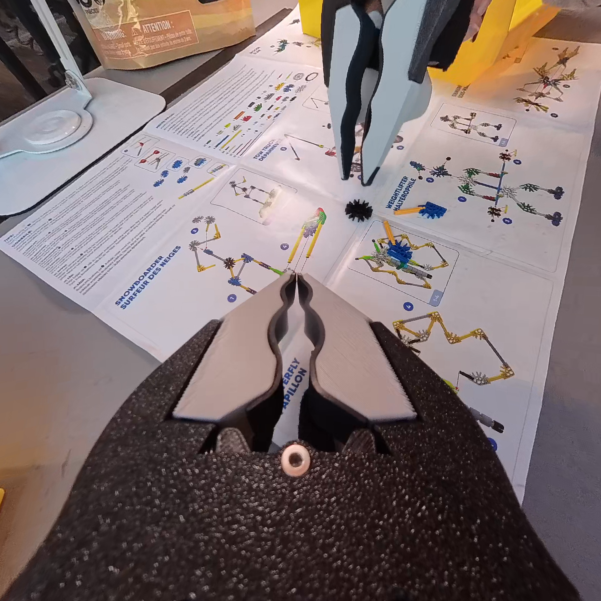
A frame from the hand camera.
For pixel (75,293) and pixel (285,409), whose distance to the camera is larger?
pixel (75,293)
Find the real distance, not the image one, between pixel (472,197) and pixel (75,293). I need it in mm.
338 mm
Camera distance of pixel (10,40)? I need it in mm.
2154 mm
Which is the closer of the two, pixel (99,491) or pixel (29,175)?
pixel (99,491)
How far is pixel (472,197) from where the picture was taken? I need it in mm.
218 mm
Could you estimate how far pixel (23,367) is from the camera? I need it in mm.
175 mm
